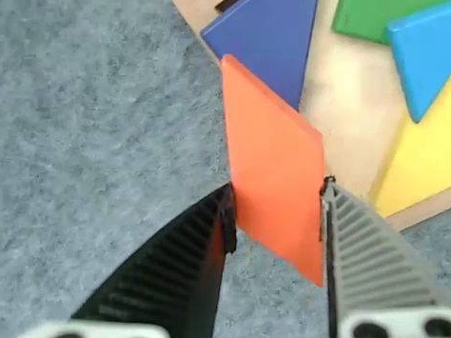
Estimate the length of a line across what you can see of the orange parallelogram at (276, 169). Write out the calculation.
Actual size ≈ 3.0 cm
Edge pixels: (230, 174), (324, 165)
Size in pixels = √((324 − 230)² + (174 − 165)²) = 94 px
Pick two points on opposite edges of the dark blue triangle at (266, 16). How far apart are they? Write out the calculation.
Actual size ≈ 2.7 cm
Edge pixels: (225, 9), (312, 24)
Size in pixels = √((312 − 225)² + (24 − 9)²) = 88 px
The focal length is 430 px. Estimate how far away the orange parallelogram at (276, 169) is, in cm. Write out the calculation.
Depth = focal length × actual size ÷ size in pixels = 430 × 3.0 ÷ 94 = 13.7 cm
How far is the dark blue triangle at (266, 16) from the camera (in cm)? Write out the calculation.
Depth = focal length × actual size ÷ size in pixels = 430 × 2.7 ÷ 88 = 13.2 cm
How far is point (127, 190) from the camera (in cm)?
17.6
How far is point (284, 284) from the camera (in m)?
0.20
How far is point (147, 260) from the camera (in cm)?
9.4
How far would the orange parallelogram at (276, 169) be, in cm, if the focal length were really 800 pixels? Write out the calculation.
Depth = focal length × actual size ÷ size in pixels = 800 × 3.0 ÷ 94 = 25.5 cm
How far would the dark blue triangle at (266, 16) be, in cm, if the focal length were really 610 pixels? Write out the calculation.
Depth = focal length × actual size ÷ size in pixels = 610 × 2.7 ÷ 88 = 18.7 cm
